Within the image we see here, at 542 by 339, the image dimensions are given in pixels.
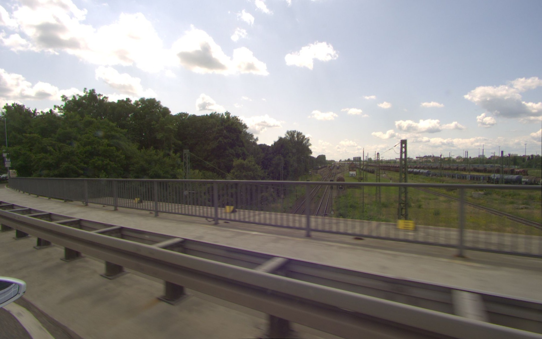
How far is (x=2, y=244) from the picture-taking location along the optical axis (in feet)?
18.1

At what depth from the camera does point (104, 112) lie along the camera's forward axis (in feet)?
180

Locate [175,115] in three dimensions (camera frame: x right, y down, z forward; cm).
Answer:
(-2417, -1426, 7015)

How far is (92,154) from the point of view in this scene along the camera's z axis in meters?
36.8

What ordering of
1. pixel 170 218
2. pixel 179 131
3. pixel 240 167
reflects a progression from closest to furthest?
pixel 170 218 → pixel 240 167 → pixel 179 131

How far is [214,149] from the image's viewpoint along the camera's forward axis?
210 ft

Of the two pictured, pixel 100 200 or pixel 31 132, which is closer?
pixel 100 200

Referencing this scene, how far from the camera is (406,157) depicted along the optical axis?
1987 cm

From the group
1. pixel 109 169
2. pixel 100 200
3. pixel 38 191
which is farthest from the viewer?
pixel 109 169

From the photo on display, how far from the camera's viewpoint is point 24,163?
32724 mm

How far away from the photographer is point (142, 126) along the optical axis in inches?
2226

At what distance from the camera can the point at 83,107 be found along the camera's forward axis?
55.4m

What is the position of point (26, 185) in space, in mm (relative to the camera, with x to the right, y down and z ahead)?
(-15521, 656, 17536)

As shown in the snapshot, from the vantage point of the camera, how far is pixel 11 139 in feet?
130

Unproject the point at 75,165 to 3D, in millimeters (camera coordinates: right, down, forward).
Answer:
(-22311, -1054, 31541)

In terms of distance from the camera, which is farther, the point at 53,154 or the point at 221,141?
the point at 221,141

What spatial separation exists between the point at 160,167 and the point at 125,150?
5968 millimetres

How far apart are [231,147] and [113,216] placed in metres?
62.7

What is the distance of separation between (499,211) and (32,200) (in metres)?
70.7

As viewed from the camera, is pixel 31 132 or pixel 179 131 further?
pixel 179 131

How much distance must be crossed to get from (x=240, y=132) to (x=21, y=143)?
138 ft

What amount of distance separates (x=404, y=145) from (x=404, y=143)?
0.16 m

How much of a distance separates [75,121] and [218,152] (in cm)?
2854
